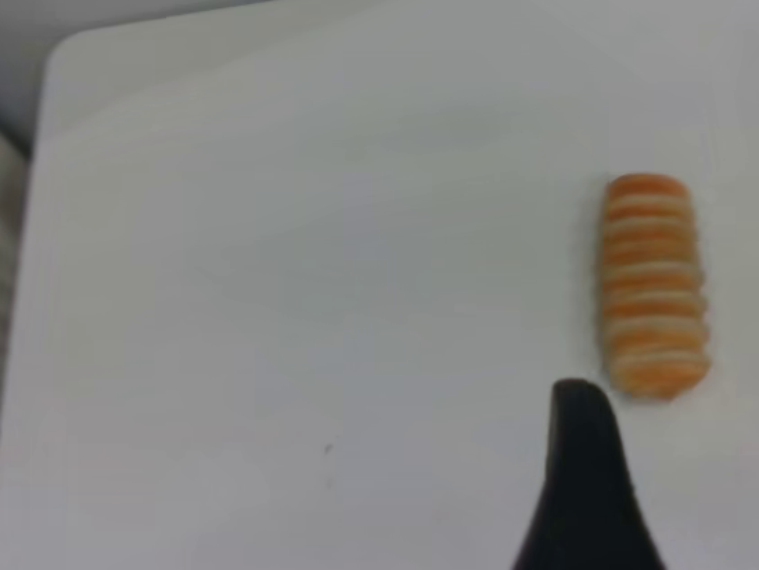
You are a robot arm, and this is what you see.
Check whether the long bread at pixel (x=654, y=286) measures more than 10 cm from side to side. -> no
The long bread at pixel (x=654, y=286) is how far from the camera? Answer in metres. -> Somewhere near 0.51 m.
